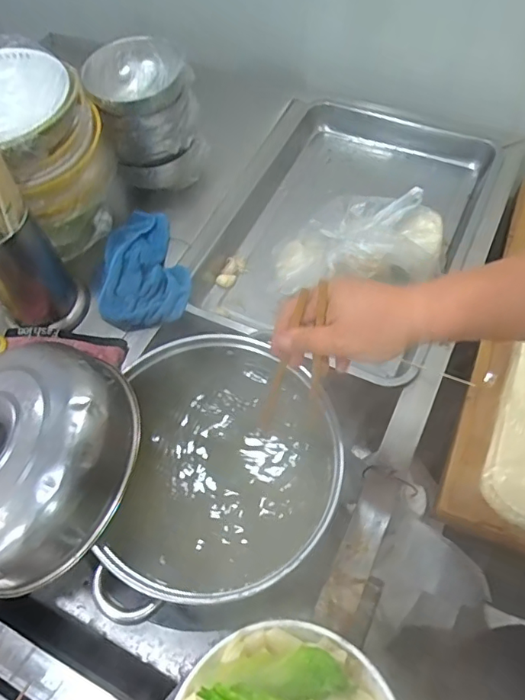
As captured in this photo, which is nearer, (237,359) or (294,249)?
(237,359)

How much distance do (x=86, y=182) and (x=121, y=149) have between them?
83 millimetres

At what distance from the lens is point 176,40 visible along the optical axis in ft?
3.438

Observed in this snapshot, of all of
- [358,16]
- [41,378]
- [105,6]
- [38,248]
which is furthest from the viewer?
[105,6]

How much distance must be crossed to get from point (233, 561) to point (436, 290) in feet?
1.187

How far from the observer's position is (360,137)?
928 millimetres

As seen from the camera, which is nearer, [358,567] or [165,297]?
[358,567]

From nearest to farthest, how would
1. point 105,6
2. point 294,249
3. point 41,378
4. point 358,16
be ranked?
point 41,378 → point 294,249 → point 358,16 → point 105,6

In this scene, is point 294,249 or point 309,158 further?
point 309,158

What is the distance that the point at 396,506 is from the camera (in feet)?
1.966

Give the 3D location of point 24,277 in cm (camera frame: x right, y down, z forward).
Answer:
(-29.5, -9.0, 63.7)

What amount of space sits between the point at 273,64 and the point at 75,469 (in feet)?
2.974

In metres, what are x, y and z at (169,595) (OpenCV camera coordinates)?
(-0.082, 0.217, 0.454)

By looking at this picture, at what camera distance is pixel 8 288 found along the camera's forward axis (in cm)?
63.5

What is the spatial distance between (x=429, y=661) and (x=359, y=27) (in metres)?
1.253

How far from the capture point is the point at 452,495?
0.629 m

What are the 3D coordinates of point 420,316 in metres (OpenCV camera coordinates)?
(0.125, -0.027, 0.407)

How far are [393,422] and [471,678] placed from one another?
0.735m

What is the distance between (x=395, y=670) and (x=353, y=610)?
74.9cm

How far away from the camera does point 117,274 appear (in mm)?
692

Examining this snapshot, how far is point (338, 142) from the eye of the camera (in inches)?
36.67

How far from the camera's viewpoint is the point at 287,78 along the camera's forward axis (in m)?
1.056

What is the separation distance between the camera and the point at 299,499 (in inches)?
22.70
